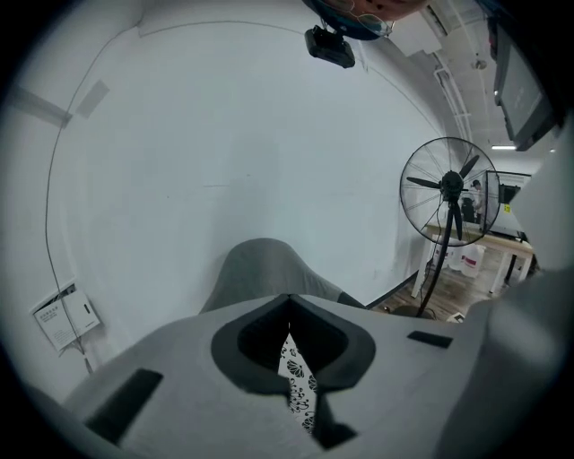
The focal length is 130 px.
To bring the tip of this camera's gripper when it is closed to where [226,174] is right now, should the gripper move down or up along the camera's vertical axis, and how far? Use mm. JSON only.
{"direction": "up", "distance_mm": 265}

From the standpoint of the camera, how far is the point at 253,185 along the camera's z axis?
53.5 cm

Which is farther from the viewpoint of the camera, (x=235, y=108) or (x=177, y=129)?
(x=235, y=108)

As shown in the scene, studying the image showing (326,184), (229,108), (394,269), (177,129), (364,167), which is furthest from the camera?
(394,269)

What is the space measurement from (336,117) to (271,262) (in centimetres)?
84.0

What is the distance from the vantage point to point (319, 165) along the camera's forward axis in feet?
2.053

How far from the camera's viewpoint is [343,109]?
623 mm

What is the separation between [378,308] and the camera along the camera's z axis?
1.083 m

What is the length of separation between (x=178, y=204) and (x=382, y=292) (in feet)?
5.424

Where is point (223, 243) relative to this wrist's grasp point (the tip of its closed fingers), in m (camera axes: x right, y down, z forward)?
(-0.270, 0.012, 0.418)

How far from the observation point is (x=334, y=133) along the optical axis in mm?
626

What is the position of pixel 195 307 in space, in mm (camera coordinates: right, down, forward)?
(-435, 381, 511)

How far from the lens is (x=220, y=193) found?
0.495m

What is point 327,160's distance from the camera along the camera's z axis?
25.09 inches

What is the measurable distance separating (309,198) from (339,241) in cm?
31.0

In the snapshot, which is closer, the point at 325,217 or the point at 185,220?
the point at 185,220

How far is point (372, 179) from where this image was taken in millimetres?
776

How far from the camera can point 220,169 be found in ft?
1.573

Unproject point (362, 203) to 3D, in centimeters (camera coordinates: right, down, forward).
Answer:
(46.9, -14.7, 77.0)

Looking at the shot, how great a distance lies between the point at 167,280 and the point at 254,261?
413mm

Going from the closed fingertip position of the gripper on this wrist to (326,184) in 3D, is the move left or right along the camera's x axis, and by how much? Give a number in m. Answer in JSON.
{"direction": "right", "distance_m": 0.194}

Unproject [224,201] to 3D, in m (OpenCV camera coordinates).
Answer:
(-0.248, -0.105, 0.506)

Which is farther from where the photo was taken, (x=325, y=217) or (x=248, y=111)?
(x=325, y=217)

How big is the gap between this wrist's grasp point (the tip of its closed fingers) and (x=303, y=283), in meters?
0.447

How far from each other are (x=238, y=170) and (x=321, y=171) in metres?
0.394

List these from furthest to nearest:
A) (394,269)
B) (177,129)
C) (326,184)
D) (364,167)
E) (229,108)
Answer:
1. (394,269)
2. (364,167)
3. (326,184)
4. (229,108)
5. (177,129)

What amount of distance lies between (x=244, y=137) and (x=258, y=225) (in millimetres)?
379
